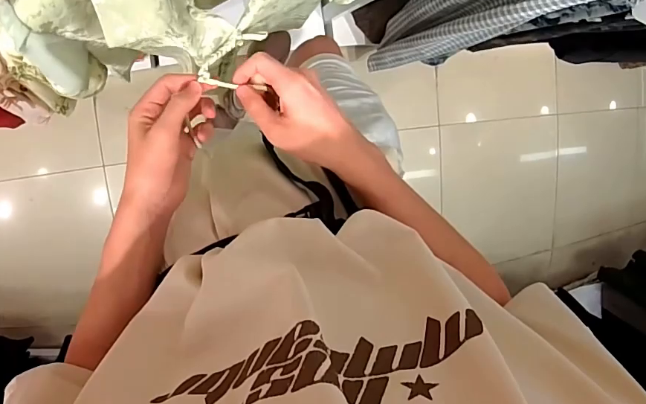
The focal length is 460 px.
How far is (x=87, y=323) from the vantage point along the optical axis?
1.371 ft

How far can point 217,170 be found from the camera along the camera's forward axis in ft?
1.699

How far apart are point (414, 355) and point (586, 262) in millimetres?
2098

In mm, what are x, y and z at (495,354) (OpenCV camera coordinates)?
(115, 99, 274)

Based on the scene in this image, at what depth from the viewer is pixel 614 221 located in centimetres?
217.2

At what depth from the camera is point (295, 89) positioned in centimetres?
42.4

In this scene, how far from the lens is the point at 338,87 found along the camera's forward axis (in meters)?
0.762

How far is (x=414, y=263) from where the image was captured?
0.371 m

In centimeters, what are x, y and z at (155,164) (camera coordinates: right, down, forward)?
(-15.5, -3.4, 40.6)

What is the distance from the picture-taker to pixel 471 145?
163.5 cm

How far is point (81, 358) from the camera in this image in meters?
0.407

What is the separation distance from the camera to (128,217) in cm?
41.2

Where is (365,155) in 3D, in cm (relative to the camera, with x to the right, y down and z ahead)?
(4.2, -4.5, 45.1)
